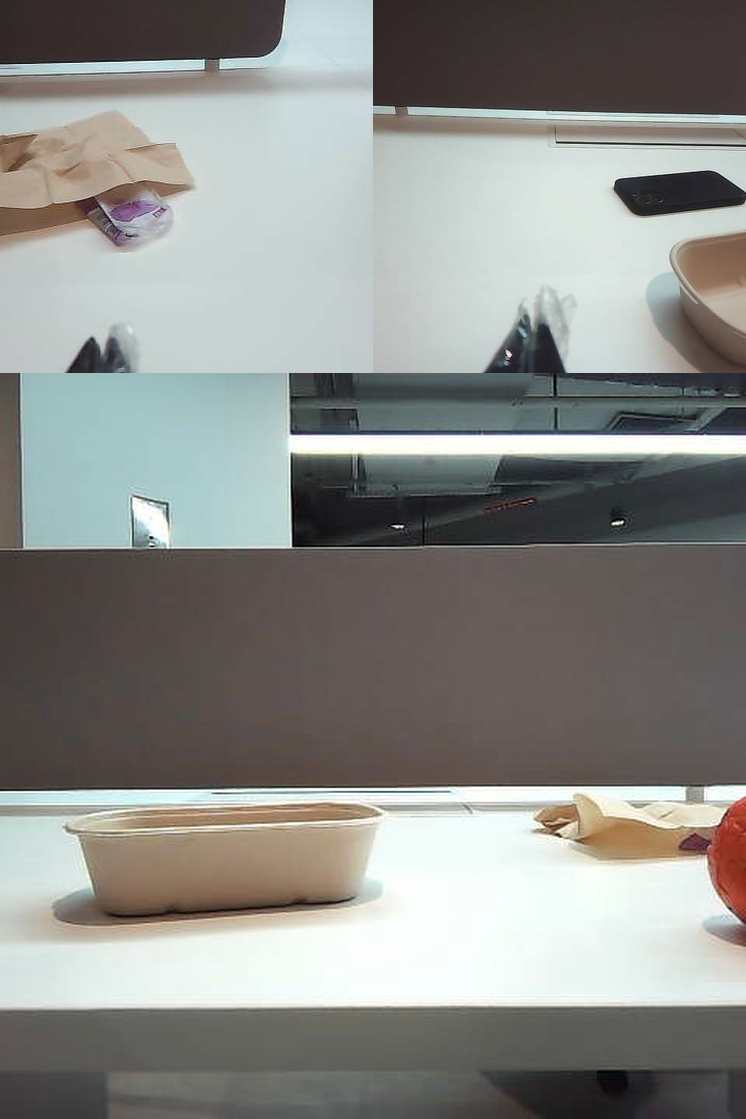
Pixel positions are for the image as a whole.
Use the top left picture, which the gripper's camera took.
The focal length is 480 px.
1. how far forward along the gripper's pointing direction is the crumpled tan paper wrapper located at (71, 172) relative to the finger tips
(1) 8.1 inches
(2) 11.7 inches
(2) 11.7 inches
2. The crumpled tan paper wrapper located at (71, 172) is to the right of the end effector, true?
(1) Yes
(2) No
(2) No
